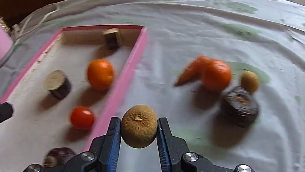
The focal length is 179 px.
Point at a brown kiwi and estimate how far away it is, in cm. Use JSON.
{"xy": [139, 130], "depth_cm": 10.7}
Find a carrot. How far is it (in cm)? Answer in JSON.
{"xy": [190, 70], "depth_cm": 21.8}
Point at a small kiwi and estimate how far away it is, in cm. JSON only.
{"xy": [249, 81], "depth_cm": 17.5}
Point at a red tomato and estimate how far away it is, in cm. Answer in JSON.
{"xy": [82, 117], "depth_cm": 18.6}
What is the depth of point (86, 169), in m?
0.069
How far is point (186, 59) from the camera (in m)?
0.247
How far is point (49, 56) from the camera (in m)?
0.319
